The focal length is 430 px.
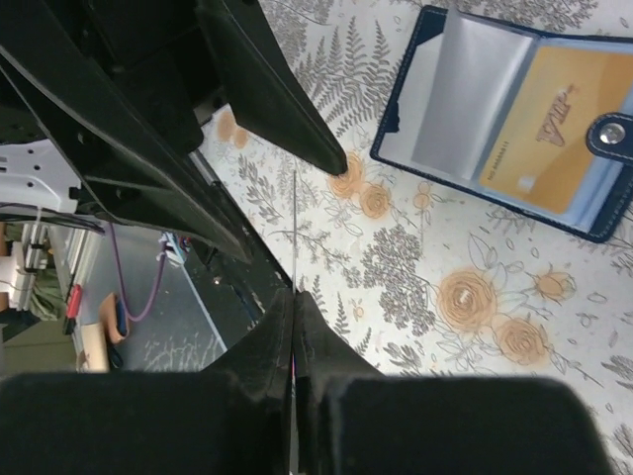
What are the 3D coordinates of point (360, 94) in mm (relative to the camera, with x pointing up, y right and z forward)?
(121, 37, 365)

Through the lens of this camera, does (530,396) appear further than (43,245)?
No

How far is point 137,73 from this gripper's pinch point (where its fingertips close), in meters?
0.112

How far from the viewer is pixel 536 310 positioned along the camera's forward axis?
256mm

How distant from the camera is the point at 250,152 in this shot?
472 millimetres

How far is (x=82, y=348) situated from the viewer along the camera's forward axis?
0.778 meters

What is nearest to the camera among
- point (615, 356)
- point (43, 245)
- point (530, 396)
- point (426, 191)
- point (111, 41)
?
point (530, 396)

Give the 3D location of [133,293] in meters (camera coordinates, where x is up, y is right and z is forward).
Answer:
(-0.091, -0.299, 0.681)

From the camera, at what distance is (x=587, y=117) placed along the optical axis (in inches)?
9.15

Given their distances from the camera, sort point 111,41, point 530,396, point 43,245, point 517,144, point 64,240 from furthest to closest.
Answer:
point 43,245
point 64,240
point 517,144
point 111,41
point 530,396

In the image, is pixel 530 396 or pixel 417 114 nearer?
pixel 530 396

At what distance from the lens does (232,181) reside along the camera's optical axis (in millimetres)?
495

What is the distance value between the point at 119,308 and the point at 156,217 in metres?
0.603

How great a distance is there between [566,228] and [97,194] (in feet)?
0.790

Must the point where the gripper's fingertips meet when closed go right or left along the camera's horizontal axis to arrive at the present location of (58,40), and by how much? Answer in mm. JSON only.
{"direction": "left", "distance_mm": 76}

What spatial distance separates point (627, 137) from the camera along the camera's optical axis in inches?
8.21

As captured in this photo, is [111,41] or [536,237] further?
[536,237]

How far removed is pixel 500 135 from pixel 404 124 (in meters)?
0.059

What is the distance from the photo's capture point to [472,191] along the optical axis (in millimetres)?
283

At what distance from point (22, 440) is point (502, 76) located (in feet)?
0.963

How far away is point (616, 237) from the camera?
0.231 metres

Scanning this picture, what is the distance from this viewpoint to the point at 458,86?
26.7cm

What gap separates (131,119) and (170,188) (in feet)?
0.088

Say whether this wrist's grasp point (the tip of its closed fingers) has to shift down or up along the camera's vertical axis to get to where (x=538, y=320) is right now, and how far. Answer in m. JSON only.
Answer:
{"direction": "down", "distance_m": 0.029}

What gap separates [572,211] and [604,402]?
0.102 m

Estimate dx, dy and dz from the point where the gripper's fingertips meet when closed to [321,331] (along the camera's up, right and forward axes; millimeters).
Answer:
(-2, 9, -48)

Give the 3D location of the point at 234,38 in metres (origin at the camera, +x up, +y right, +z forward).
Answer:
(0.078, -0.032, 0.167)
